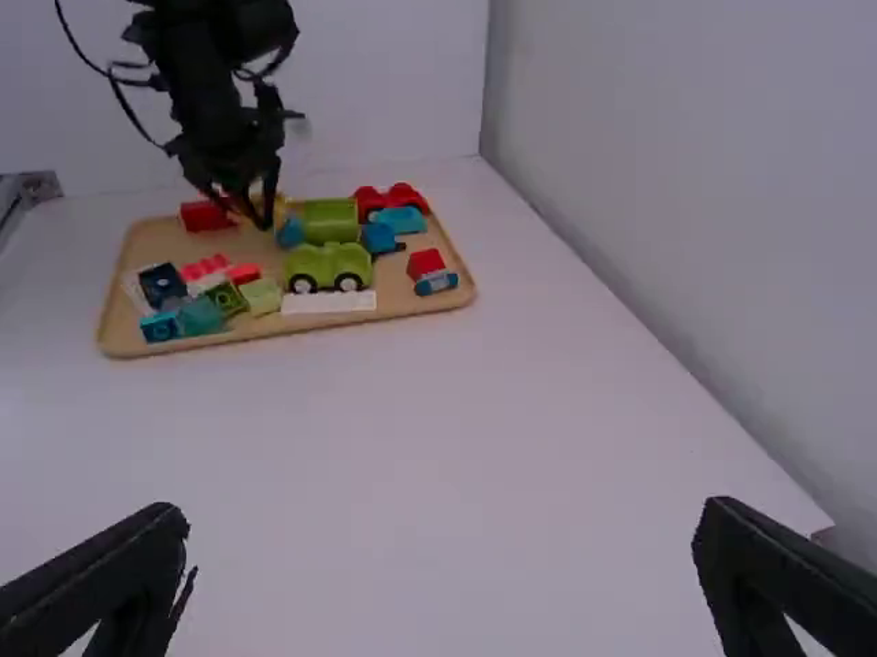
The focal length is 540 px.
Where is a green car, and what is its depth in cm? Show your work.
Pixel: (336, 266)
Edge pixels: (285, 270), (371, 265)
Size in the image = sqrt((371 - 285)^2 + (270 - 265)^2) = 86 px
True size ≈ 9.1 cm
Distance = focal length * true size / size in the image = 540 * 9.1 / 86 = 57.1 cm
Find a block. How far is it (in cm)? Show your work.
Pixel: (263, 293)
Edge pixels: (247, 301), (282, 291)
Size in the image = sqrt((282 - 247)^2 + (301 - 291)^2) = 36 px
True size ≈ 3.5 cm
Distance = focal length * true size / size in the image = 540 * 3.5 / 36 = 52.5 cm
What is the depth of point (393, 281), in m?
0.598
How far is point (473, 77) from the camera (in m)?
0.823
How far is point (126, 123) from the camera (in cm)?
71.2
